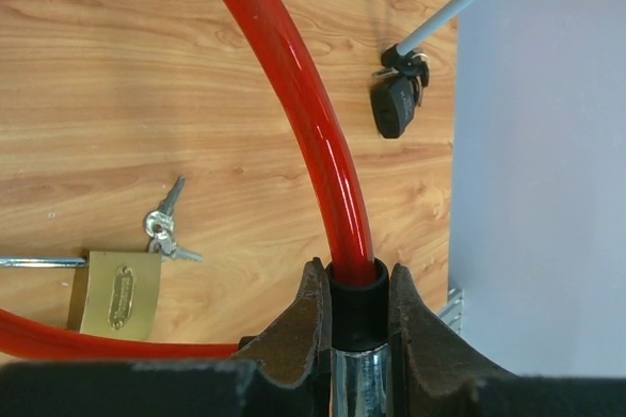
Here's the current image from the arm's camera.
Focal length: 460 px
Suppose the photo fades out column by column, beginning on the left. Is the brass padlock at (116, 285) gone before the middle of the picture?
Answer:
Yes.
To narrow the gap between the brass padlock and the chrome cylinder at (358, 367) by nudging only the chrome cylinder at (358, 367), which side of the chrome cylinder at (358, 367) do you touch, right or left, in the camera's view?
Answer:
Right.
